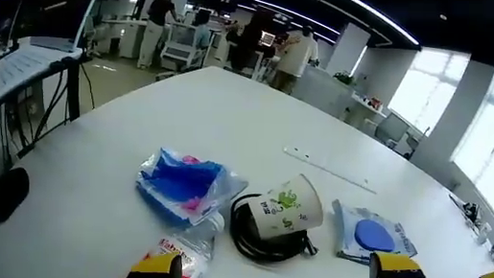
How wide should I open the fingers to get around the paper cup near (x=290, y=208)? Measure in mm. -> 79
